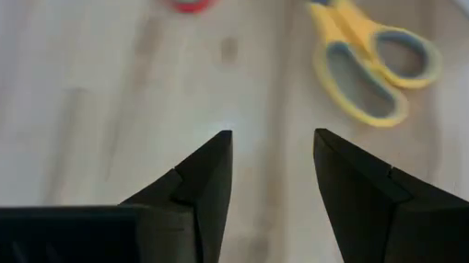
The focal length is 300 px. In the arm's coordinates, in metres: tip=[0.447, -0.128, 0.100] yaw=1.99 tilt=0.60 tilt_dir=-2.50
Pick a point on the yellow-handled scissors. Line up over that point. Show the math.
Yellow-handled scissors: at (356, 38)
Where the gripper would land: (288, 157)
Offset right in the picture ≈ 0.050 m
Offset up in the picture ≈ 0.082 m
Picture right, in the arm's axes = (cos(yaw), sin(yaw)) = (cos(1.99), sin(1.99)) = (-0.407, 0.913)
Picture up, in the arm's axes = (-sin(yaw), cos(yaw)) = (-0.913, -0.407)
Move = offset right × picture right + offset up × picture up = 0.050 × (-0.407, 0.913) + 0.082 × (-0.913, -0.407) = (-0.095, 0.012) m
New position = tip + move = (0.447, -0.128) + (-0.095, 0.012) = (0.352, -0.116) m
Distance to move = √((-0.095)² + 0.012²) = 0.096 m
Lined up to begin with (within 0.02 m)? 0.096 ≥ 0.02, so no
